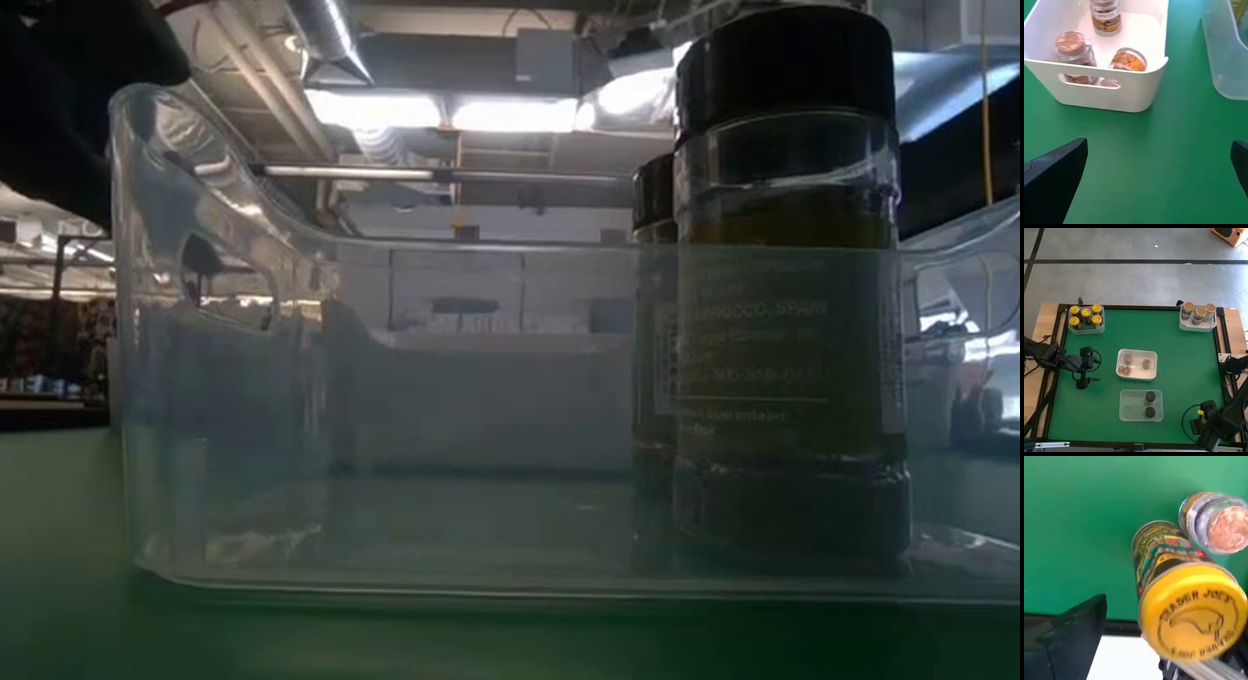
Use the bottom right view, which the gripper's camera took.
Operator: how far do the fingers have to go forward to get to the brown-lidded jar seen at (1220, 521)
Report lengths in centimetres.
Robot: It's 3.3 centimetres.
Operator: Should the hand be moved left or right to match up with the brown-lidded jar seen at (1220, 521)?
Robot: I'd say right.
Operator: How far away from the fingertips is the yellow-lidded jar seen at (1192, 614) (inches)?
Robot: Distance is 1.0 inches.
